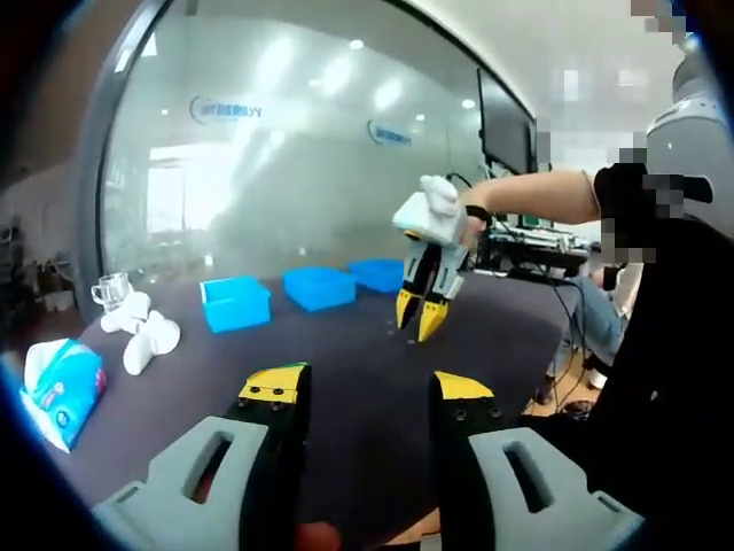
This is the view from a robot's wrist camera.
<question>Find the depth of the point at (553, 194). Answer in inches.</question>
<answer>10.1 inches</answer>
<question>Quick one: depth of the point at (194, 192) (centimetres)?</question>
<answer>52.2 centimetres</answer>
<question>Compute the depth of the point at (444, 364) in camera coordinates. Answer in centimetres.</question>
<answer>27.6 centimetres</answer>
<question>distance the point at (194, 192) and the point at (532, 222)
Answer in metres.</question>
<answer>1.652 metres</answer>
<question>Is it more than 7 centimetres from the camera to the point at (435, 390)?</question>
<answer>yes</answer>
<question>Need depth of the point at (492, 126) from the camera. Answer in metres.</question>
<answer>0.713 metres</answer>
